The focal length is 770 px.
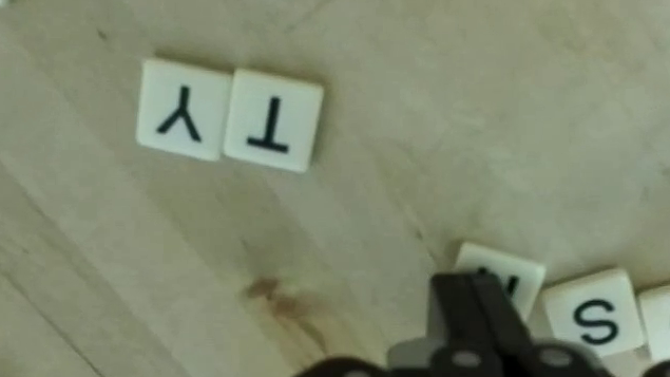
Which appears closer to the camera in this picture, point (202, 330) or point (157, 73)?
point (157, 73)

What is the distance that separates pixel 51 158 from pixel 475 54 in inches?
3.72

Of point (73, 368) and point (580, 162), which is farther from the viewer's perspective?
point (73, 368)

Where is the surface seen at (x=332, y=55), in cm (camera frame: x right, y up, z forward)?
(-0.1, 2.7, 16.0)

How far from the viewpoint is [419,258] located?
0.17m

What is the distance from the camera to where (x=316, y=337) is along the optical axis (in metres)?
0.18

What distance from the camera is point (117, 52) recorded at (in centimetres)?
16.4

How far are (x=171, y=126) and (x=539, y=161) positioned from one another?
0.253 feet

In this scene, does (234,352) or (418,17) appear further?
(234,352)

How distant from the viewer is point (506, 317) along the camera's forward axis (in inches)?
5.69

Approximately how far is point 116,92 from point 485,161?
3.13 inches

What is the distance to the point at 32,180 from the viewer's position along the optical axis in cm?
17.4

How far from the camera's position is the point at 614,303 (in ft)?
0.55

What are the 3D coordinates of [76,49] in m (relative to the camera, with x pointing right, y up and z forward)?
(-0.054, 0.029, 0.164)

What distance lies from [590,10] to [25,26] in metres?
0.11

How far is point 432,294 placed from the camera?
16.0cm

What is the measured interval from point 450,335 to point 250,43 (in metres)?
0.07

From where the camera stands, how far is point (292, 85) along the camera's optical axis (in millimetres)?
158

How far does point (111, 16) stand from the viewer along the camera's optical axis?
0.16 m

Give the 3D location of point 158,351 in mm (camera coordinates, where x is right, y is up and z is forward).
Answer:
(-43, -40, 185)
